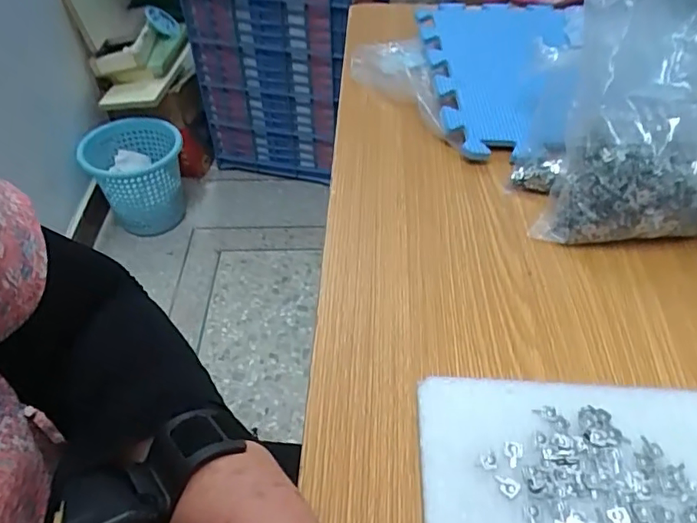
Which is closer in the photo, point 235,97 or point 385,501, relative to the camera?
point 385,501

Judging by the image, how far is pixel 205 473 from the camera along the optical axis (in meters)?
0.246

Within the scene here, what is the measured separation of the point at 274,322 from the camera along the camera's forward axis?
1.391 m

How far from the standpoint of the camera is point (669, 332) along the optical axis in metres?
0.381

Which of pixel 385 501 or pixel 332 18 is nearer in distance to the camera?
pixel 385 501

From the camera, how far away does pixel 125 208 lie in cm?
163.0

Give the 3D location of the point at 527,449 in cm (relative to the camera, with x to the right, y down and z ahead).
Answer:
(10.3, 10.8, 31.4)

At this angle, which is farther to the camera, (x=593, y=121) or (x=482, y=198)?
(x=482, y=198)

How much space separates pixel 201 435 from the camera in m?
0.265

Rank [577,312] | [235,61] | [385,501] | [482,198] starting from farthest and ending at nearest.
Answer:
[235,61]
[482,198]
[577,312]
[385,501]

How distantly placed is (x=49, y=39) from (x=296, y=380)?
3.496ft

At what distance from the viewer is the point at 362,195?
0.496 meters

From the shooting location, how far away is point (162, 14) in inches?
67.81

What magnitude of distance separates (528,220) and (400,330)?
174 mm

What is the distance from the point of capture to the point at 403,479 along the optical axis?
0.309 meters

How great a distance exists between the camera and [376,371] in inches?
14.22

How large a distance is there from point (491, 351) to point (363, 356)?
0.284ft

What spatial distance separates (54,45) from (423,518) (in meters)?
1.541

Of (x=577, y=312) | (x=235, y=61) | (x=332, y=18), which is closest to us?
(x=577, y=312)

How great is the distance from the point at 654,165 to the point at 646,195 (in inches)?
0.90

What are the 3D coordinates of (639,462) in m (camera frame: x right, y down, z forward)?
(0.165, 0.114, 0.311)

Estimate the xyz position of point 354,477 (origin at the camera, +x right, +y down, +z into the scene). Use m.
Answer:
(0.003, 0.122, 0.311)

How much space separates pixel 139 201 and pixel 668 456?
1579 mm
